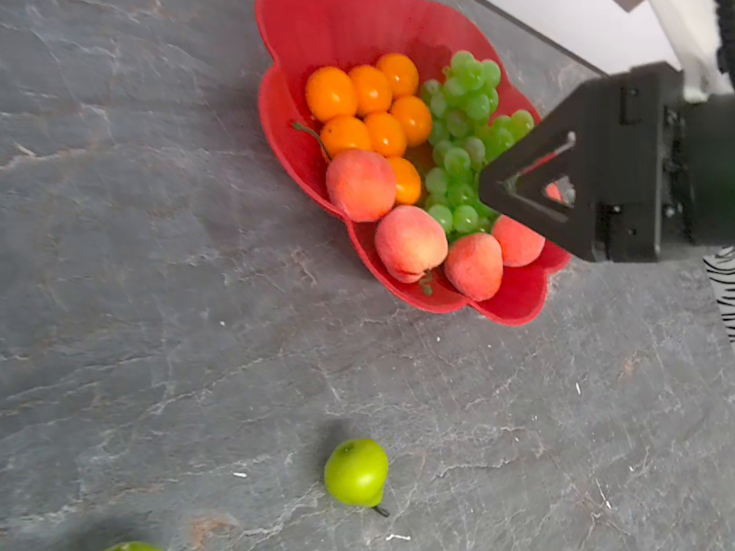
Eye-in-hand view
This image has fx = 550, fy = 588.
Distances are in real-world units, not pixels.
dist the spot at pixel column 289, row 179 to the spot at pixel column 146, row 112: 7.7 cm
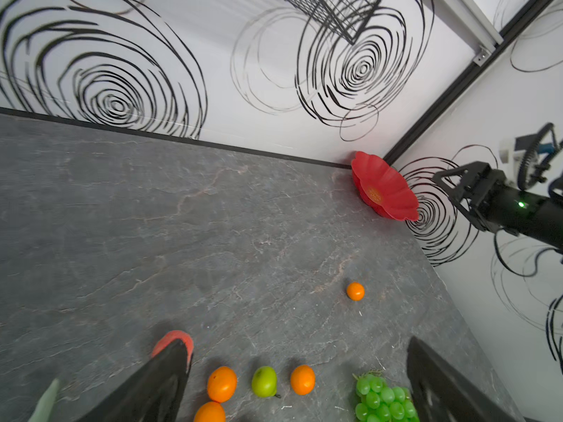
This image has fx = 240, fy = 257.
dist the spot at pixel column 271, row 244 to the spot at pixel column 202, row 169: 19.4 cm
